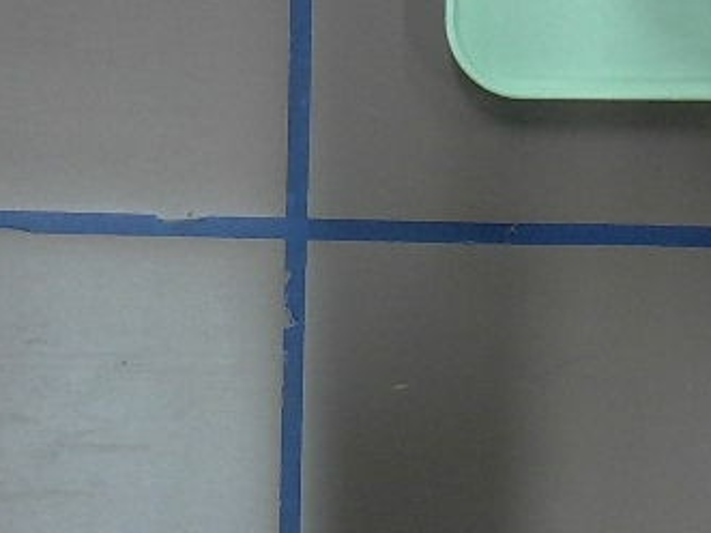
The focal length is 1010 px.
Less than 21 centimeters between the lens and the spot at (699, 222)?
No
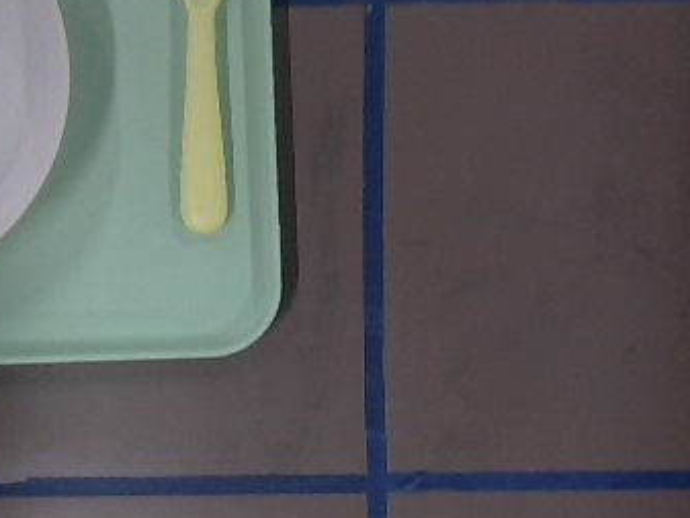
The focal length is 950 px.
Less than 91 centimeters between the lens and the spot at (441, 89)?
Yes
